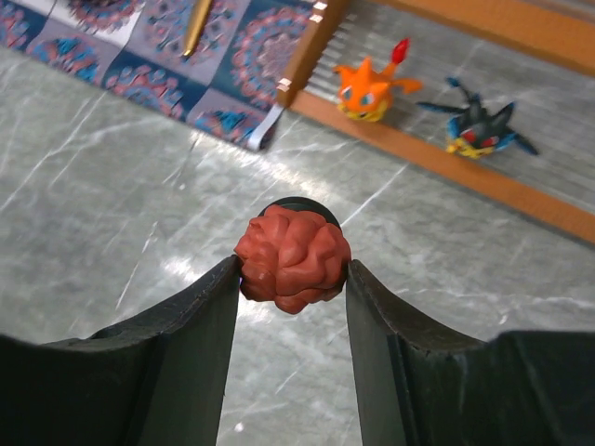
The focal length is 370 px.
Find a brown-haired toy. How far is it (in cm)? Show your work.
Pixel: (294, 251)
Opposite edges: (241, 275), (341, 234)
Size in the image = √((341 - 241)² + (275 - 234)²) = 108 px
Actual size ≈ 4.0 cm
Depth = focal length × actual size / size in the image = 370 × 4.0 / 108 = 13.7 cm
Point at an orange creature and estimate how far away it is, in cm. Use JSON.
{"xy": [364, 93], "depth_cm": 26.9}
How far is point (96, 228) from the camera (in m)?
0.395
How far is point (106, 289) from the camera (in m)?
0.388
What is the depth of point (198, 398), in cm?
9.1
